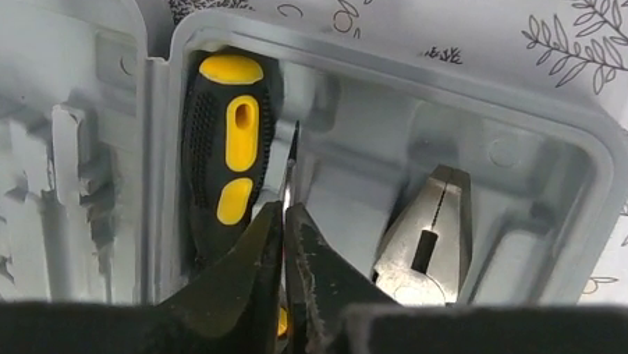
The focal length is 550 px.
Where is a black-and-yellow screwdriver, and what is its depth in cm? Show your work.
Position in the image: (227, 119)
Edge pixels: (181, 158), (266, 161)
Span in the image = √((266 - 181)² + (161 - 158)²) = 85 px
Actual span ≈ 2.5 cm
Depth = focal length · actual span / span in the image = 550 · 2.5 / 85 = 16.2 cm
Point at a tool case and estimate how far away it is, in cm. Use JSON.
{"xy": [48, 67], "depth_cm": 20.4}
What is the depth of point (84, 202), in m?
0.208
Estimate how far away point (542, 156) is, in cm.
14.0
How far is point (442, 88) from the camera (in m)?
0.129
